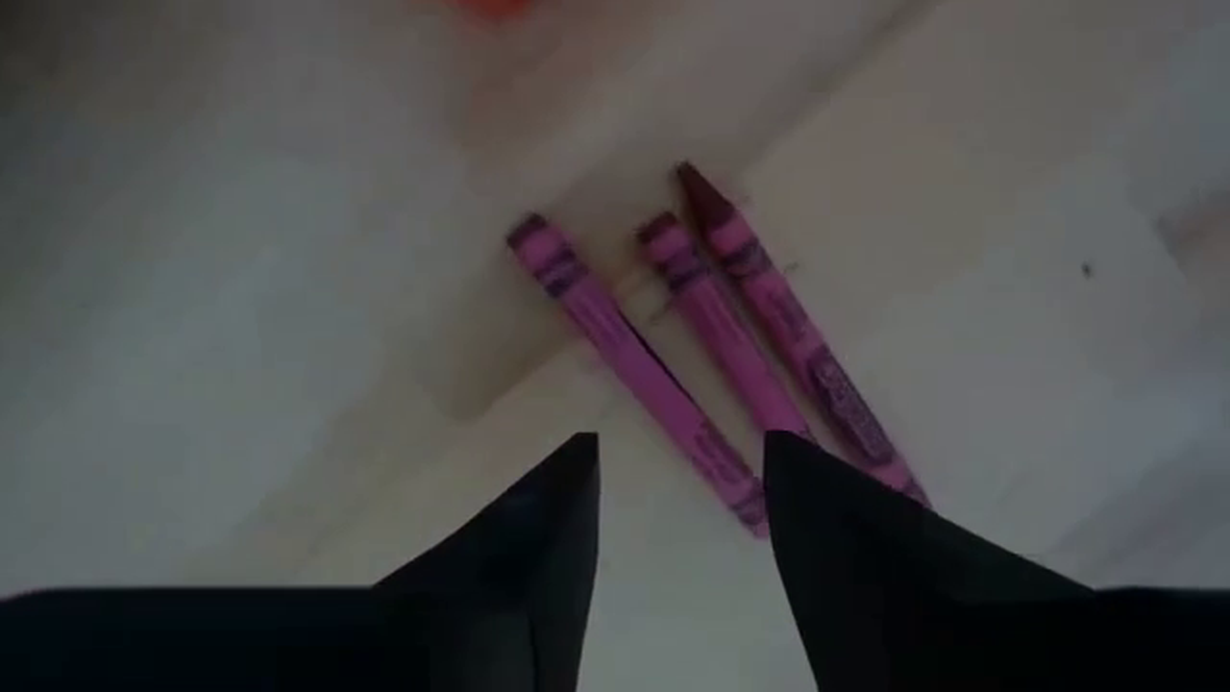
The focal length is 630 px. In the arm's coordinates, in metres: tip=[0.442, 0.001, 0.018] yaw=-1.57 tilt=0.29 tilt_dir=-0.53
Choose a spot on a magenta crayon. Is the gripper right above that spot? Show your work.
Magenta crayon: pixel (541, 247)
Where the gripper would land: (667, 437)
Gap right in the image: about -0.024 m
Gap up in the image: about 0.036 m
Image right, in the arm's axes = (cos(yaw), sin(yaw)) = (cos(-1.57), sin(-1.57)) = (0.001, -1.000)
Image up, in the arm's axes = (-sin(yaw), cos(yaw)) = (1.000, 0.001)
Move = gap right * image right + gap up * image up = -0.024 * (0.001, -1.000) + 0.036 * (1.000, 0.001) = (0.036, 0.024) m
New position = tip + move = (0.442, 0.001) + (0.036, 0.024) = (0.478, 0.025) m
Distance to move = sqrt(0.036^2 + 0.024^2) = 0.043 m
Lined up (within 0.02 m)? 0.043 >= 0.02, so no
